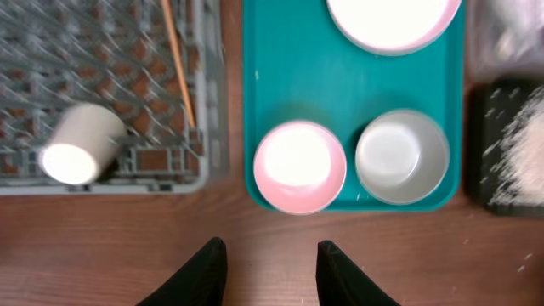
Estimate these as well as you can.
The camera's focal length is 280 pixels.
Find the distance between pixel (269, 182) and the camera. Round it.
37 centimeters
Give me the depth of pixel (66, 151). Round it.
30 centimeters
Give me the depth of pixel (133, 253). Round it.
42 centimeters
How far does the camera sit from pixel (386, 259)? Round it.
41 centimeters
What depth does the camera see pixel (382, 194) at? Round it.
38 centimeters
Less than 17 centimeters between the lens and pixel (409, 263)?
no
